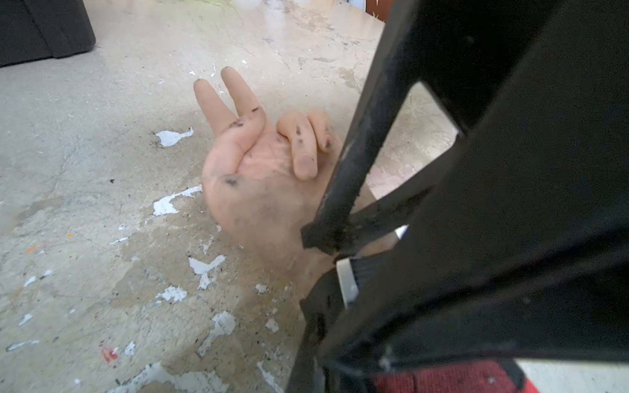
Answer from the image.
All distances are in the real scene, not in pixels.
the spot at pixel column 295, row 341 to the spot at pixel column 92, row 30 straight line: 0.36m
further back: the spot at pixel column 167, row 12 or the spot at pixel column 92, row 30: the spot at pixel column 167, row 12
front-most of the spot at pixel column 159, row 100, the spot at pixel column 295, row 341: the spot at pixel column 295, row 341
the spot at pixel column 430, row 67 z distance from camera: 0.07m
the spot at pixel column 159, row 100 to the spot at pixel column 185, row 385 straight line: 0.24m
